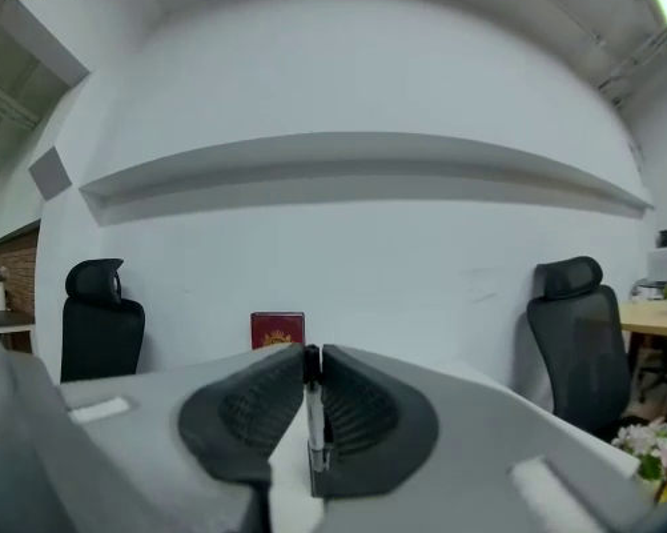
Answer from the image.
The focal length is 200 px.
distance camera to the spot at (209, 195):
62 cm
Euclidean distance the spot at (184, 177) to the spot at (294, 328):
70 cm
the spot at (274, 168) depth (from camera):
64 cm
